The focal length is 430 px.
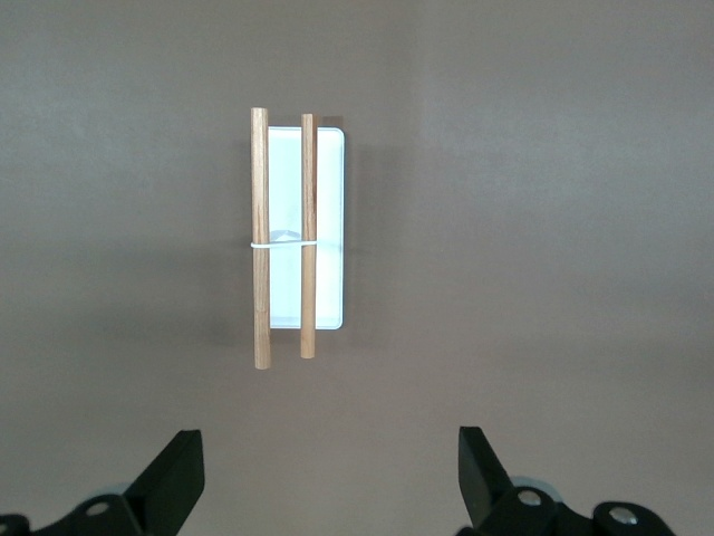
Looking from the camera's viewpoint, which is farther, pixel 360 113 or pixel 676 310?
pixel 676 310

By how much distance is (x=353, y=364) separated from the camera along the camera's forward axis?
0.551 m

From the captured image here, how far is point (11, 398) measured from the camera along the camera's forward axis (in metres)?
0.553

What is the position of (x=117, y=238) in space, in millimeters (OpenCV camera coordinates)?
(-293, -42, 519)

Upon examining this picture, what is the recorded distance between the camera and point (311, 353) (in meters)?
0.443

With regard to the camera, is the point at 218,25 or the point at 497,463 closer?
the point at 497,463

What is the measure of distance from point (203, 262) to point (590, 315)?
0.486m

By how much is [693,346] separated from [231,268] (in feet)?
1.946

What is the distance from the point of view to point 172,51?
1.580ft

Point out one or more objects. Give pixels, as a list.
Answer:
- rack [289, 250]

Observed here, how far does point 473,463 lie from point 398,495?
1.707 feet

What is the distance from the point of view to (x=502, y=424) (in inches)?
22.35

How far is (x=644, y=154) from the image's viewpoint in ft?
1.661

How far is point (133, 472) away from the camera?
0.575m

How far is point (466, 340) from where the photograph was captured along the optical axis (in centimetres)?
54.6

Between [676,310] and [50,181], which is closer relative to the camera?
[50,181]

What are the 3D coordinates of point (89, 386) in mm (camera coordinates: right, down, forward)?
(-349, 147, 552)

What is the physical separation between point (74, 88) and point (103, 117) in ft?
0.141
